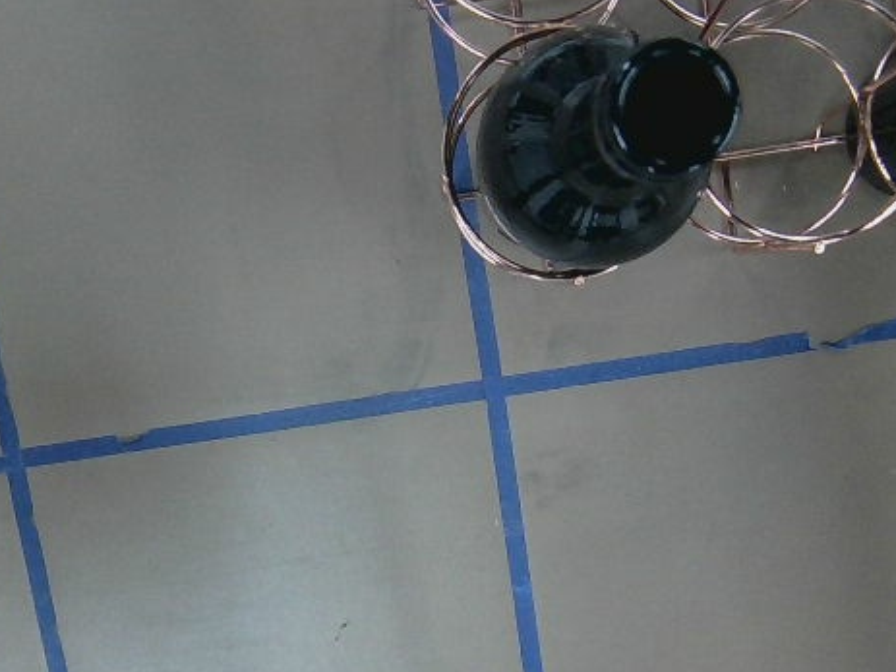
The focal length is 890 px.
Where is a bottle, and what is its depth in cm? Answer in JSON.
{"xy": [604, 128], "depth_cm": 17.9}
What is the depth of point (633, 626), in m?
0.453
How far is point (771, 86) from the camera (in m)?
0.416
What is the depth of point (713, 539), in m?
0.446
